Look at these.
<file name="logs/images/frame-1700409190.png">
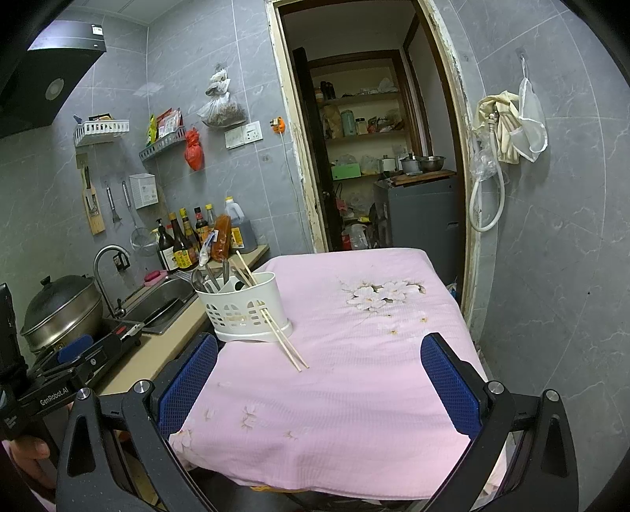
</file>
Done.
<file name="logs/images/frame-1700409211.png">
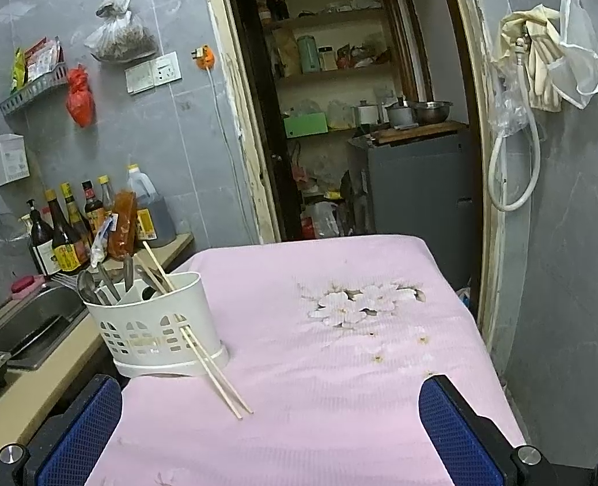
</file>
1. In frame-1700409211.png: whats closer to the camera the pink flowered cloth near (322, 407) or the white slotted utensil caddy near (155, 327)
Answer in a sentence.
Of the white slotted utensil caddy near (155, 327) and the pink flowered cloth near (322, 407), the one nearer the lens is the pink flowered cloth.
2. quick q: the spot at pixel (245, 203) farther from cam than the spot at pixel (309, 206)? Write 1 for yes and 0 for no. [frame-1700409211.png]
0
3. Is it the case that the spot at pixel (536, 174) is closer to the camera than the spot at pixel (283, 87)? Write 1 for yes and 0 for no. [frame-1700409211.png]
1
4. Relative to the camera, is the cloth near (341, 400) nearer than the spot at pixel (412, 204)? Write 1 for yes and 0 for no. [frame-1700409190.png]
1
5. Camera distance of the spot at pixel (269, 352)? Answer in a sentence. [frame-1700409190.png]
The camera is separated from the spot at pixel (269, 352) by 17.4 in.
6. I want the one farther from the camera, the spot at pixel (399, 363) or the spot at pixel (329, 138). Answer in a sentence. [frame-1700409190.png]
Measured from the camera, the farther of the spot at pixel (399, 363) and the spot at pixel (329, 138) is the spot at pixel (329, 138).
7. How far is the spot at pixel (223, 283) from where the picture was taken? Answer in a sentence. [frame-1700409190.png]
The camera sees the spot at pixel (223, 283) at a depth of 20.0 in.
